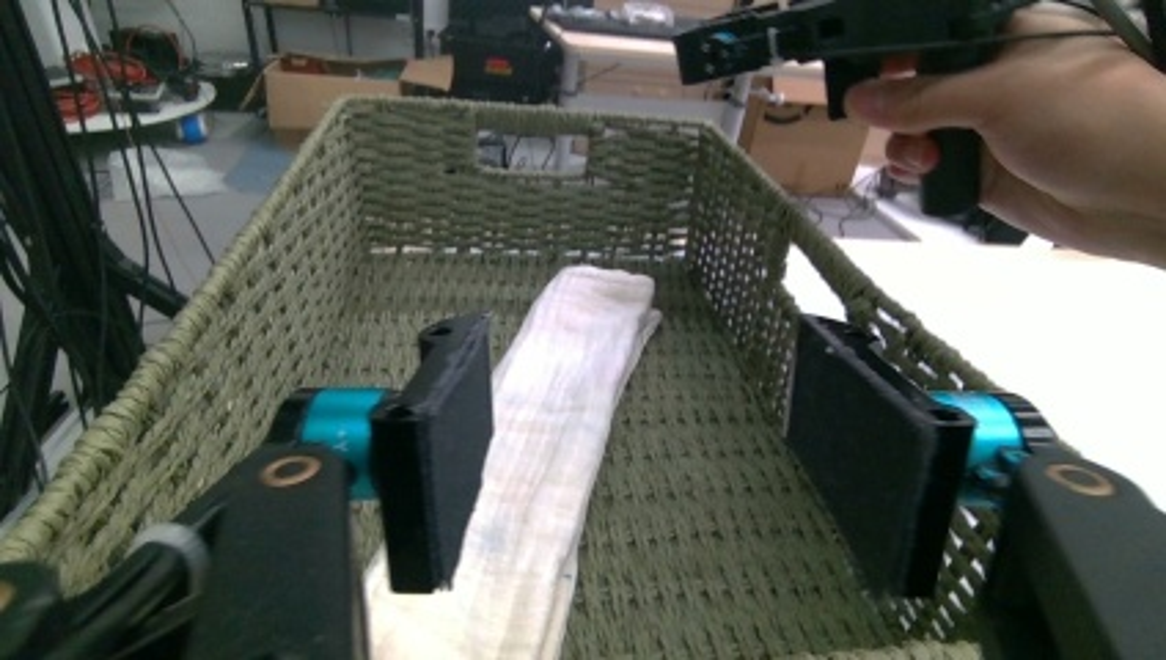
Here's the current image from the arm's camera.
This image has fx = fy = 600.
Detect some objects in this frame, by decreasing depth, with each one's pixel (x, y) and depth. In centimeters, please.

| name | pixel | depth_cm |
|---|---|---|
| brown cardboard box | [796, 141] | 245.8 |
| brown cardboard box | [301, 86] | 227.0 |
| white folded cloth | [556, 391] | 32.0 |
| green woven basket | [705, 537] | 27.2 |

